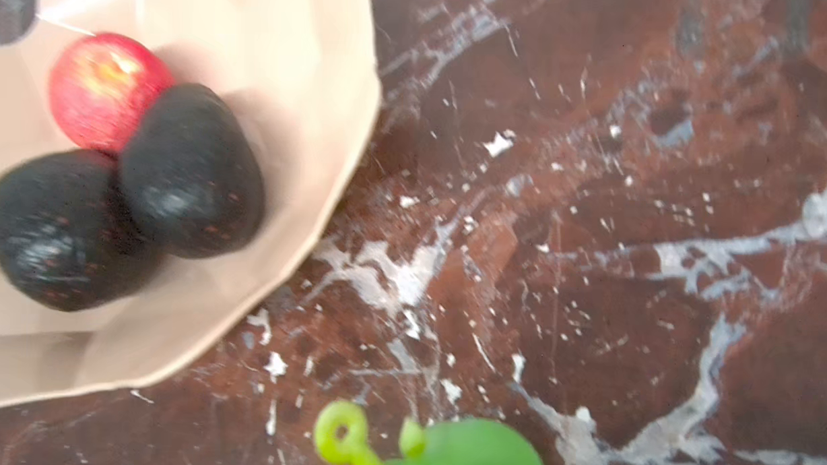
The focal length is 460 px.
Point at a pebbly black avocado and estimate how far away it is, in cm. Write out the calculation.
Position in the image: (190, 170)
Opposite edges: (158, 97), (220, 253)
Apparent size = √((220 - 158)² + (253 - 97)²) = 168 px
Actual size ≈ 7.3 cm
Depth = focal length · actual size / apparent size = 460 · 7.3 / 168 = 20.0 cm
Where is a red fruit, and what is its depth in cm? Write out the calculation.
Position in the image: (109, 77)
Opposite edges: (65, 133), (138, 43)
Apparent size = √((138 - 65)² + (133 - 43)²) = 116 px
Actual size ≈ 5.5 cm
Depth = focal length · actual size / apparent size = 460 · 5.5 / 116 = 21.8 cm
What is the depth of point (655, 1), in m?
0.22
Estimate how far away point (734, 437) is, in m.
0.16
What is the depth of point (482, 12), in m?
0.25
